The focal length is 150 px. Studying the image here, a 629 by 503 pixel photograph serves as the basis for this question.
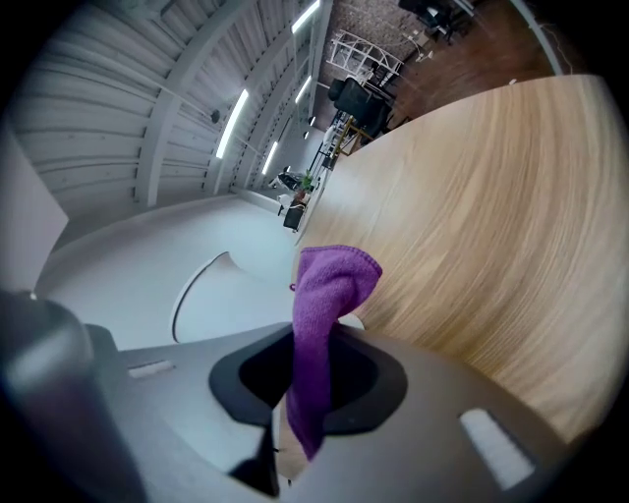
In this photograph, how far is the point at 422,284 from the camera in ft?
0.477

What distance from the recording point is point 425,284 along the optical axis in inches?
5.57
